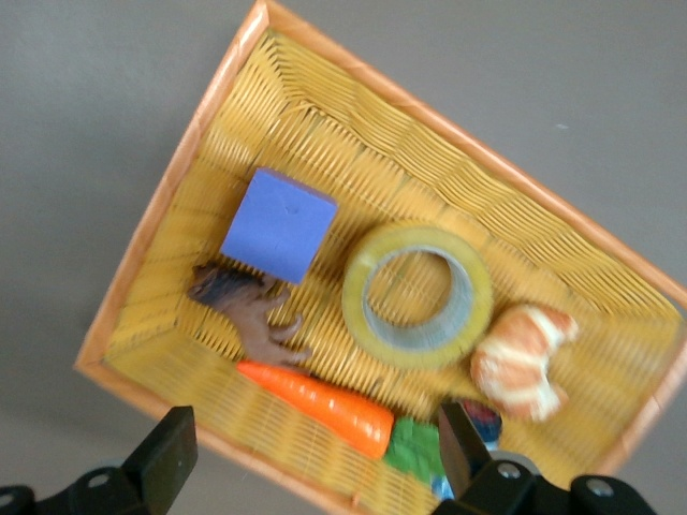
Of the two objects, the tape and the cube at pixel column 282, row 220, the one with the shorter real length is the cube.
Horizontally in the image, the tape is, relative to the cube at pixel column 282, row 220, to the right.
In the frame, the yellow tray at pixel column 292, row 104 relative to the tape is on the left.
